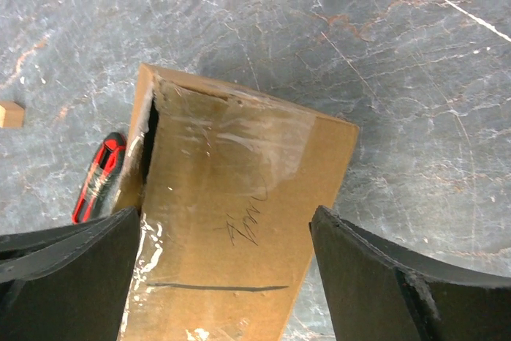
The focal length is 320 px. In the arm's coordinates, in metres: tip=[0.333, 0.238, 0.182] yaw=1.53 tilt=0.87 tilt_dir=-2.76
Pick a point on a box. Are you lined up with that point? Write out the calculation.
Box: at (237, 157)
Where the gripper would land if it went straight down: (240, 205)
Gap right in the picture ≈ 0.001 m
Gap up in the picture ≈ 0.025 m
Picture right, in the arm's axes = (cos(yaw), sin(yaw)) = (cos(1.53), sin(1.53)) = (0.041, 0.999)
Picture up, in the arm's axes = (-sin(yaw), cos(yaw)) = (-0.999, 0.041)
Move = gap right × picture right + gap up × picture up = 0.001 × (0.041, 0.999) + 0.025 × (-0.999, 0.041) = (-0.025, 0.002) m
Target = tip + move = (0.333, 0.238) + (-0.025, 0.002) = (0.308, 0.240) m
Length of the move = √((-0.025)² + 0.002²) = 0.025 m
Lined up (within 0.02 m)? 0.025 ≥ 0.02, so no
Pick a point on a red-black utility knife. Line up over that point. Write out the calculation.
Red-black utility knife: at (106, 164)
Where the gripper would land if it went straight down: (240, 205)
Gap right in the picture ≈ -0.247 m
Gap up in the picture ≈ 0.004 m
Picture right, in the arm's axes = (cos(yaw), sin(yaw)) = (cos(1.53), sin(1.53)) = (0.041, 0.999)
Picture up, in the arm's axes = (-sin(yaw), cos(yaw)) = (-0.999, 0.041)
Move = gap right × picture right + gap up × picture up = -0.247 × (0.041, 0.999) + 0.004 × (-0.999, 0.041) = (-0.014, -0.247) m
Target = tip + move = (0.333, 0.238) + (-0.014, -0.247) = (0.319, -0.009) m
Length of the move = √((-0.014)² + (-0.247)²) = 0.247 m
Lined up already (within 0.02 m)? 0.247 ≥ 0.02, so no
